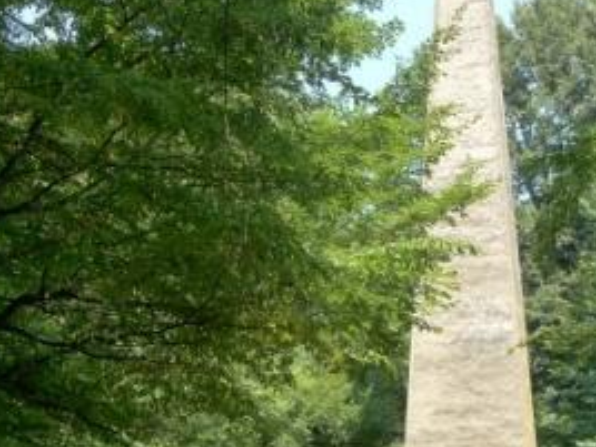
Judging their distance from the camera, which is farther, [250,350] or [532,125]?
[532,125]

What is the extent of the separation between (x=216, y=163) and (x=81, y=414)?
176 cm

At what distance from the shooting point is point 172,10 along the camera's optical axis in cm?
406

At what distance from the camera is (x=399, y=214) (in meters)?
6.61

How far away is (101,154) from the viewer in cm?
410

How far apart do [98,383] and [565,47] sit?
32.8 meters

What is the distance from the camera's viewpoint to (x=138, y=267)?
15.0 feet

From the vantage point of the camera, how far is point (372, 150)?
5850 mm

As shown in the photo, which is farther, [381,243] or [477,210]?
[477,210]

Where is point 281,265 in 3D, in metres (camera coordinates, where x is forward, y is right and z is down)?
(4.24, -0.06, 0.18)

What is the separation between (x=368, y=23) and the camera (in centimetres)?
615

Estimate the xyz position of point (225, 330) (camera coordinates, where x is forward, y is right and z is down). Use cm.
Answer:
(493, -34, 52)

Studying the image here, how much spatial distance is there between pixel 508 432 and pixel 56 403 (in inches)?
296

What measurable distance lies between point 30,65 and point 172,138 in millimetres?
766

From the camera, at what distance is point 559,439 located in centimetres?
2161

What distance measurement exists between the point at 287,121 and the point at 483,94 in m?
9.28

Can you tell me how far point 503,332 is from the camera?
1200 cm

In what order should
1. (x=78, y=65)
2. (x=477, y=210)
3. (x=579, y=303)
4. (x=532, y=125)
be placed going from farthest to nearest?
(x=532, y=125) > (x=579, y=303) > (x=477, y=210) > (x=78, y=65)

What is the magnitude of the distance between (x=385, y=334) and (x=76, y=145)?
2370 mm

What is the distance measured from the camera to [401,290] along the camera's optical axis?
19.9 ft

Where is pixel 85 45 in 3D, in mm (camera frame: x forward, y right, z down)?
(4200, -870, -741)

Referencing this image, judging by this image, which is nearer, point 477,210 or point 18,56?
point 18,56

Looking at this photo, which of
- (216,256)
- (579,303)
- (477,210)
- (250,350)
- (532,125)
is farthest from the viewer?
(532,125)
